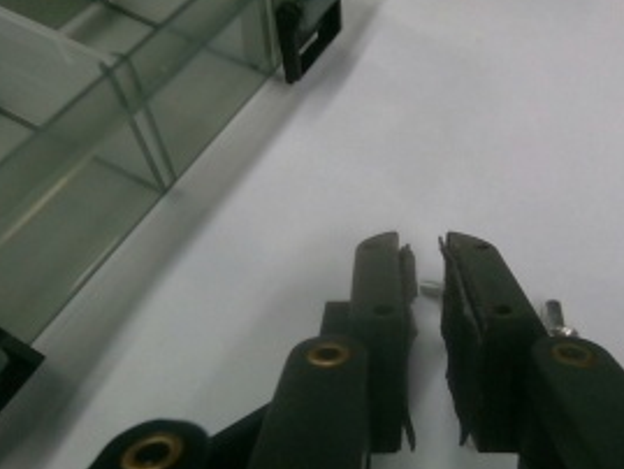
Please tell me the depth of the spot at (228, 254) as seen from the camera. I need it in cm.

Roughly 12.3cm.

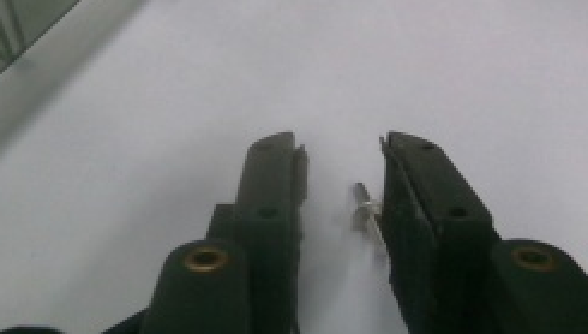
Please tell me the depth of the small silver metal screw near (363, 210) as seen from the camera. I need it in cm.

Roughly 12.3cm.

